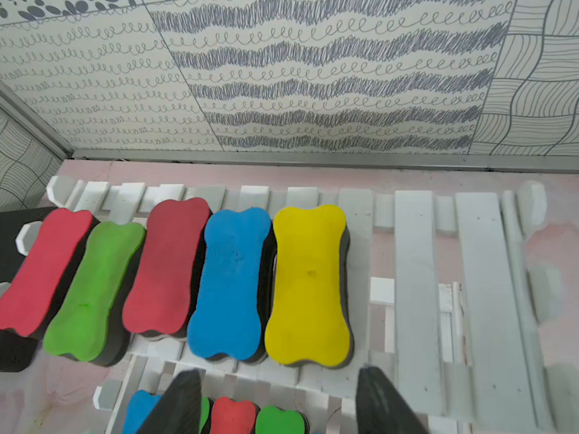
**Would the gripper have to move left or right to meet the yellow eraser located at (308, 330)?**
right

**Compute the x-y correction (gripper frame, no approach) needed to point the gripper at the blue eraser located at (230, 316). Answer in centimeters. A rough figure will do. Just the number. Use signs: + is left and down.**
(+2, +3)

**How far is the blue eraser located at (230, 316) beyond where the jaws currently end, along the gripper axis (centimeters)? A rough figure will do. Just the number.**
6

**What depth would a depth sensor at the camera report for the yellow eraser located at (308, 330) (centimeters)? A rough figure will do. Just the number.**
15

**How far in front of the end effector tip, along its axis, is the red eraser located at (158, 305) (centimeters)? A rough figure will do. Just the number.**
7

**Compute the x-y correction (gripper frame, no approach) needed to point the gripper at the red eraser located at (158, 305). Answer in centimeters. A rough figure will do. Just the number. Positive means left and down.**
(+6, +4)

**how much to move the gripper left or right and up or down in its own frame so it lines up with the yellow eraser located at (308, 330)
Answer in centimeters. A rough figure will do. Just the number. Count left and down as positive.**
(-1, +3)

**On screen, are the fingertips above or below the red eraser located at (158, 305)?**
below

